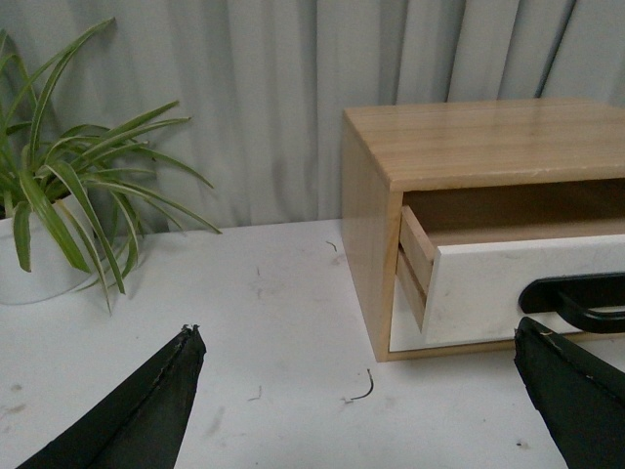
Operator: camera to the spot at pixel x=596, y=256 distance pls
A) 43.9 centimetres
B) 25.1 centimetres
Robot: B
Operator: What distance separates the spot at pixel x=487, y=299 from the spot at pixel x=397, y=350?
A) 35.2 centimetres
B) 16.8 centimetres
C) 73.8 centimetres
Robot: B
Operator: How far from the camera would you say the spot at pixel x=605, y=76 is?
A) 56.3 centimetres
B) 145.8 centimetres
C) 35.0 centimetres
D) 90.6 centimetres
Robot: A
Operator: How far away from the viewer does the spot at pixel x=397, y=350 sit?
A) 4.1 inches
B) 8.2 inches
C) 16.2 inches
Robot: C
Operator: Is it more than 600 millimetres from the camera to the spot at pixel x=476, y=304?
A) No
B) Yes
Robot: A
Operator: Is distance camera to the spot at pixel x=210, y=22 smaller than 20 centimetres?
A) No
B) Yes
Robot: A
